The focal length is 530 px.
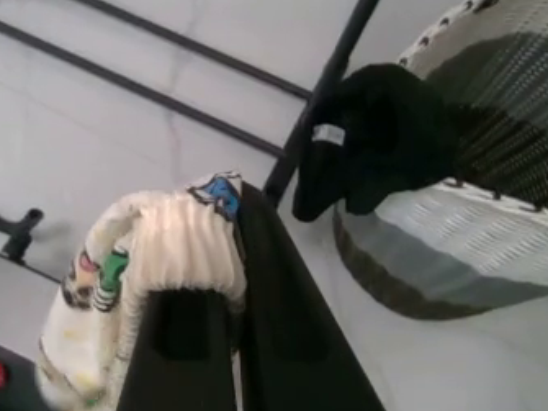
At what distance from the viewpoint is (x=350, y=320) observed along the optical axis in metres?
0.904

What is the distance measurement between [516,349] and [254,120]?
1.931ft

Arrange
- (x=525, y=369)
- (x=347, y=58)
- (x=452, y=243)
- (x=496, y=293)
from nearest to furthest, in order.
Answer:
(x=452, y=243)
(x=496, y=293)
(x=347, y=58)
(x=525, y=369)

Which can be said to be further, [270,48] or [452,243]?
[270,48]

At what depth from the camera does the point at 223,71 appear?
3.418ft

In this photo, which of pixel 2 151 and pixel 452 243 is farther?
pixel 2 151

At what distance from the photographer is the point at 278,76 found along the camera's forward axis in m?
1.072

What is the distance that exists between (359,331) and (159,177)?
42.4cm

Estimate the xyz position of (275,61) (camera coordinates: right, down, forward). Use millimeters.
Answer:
(-3, -289, 1086)

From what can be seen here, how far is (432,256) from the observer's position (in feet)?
2.234

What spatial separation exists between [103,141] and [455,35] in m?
0.591

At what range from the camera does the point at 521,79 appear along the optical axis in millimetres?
853

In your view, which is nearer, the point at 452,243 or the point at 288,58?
the point at 452,243

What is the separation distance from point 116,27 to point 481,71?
662mm

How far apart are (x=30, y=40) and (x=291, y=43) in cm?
52.6

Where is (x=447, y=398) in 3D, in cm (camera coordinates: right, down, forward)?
(26.5, 30.4, 89.2)

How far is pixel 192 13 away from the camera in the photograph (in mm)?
1087

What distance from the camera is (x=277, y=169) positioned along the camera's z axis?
3.156 ft

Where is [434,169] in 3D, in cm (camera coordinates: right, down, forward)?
(13.5, -3.1, 49.5)

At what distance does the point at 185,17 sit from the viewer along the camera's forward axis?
3.550 ft

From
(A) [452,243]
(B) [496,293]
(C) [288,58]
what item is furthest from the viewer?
(C) [288,58]

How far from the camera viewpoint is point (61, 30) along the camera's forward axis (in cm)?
100.3

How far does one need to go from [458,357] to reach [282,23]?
28.09 inches
